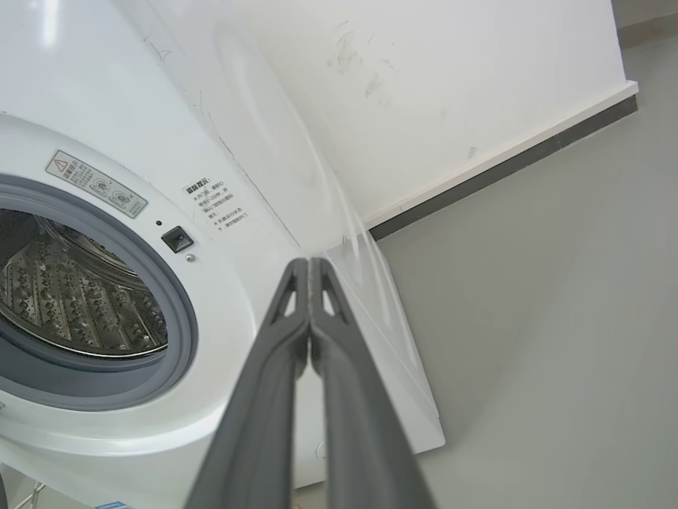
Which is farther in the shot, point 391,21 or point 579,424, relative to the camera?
point 391,21

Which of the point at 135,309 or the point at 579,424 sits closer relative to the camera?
the point at 579,424

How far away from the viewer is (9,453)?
1.577ft

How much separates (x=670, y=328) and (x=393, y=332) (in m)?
0.377

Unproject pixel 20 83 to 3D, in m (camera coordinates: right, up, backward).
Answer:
(-0.225, 0.121, -0.229)

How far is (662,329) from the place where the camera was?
53.6 centimetres

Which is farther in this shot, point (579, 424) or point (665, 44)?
point (665, 44)

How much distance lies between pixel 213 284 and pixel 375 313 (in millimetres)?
236

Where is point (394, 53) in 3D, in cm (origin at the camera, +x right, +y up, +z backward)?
(11.9, 43.6, -79.2)

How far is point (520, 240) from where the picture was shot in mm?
790

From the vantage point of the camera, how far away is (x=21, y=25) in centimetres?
21.1

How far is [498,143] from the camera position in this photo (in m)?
0.914

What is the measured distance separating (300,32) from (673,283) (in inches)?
31.29

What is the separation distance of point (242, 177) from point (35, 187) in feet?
0.626

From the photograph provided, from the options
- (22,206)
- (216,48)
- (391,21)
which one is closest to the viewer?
(22,206)

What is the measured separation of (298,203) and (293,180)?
0.043 metres

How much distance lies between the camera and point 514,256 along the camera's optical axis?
0.768m

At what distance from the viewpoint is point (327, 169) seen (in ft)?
2.563

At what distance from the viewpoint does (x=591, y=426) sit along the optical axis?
0.495 metres

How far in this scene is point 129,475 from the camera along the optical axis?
1.756 ft

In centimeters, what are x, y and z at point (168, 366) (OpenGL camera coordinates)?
(-20.5, -13.5, -42.3)

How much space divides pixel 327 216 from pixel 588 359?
432 mm

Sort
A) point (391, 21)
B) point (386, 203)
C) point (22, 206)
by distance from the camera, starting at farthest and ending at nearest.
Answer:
1. point (386, 203)
2. point (391, 21)
3. point (22, 206)
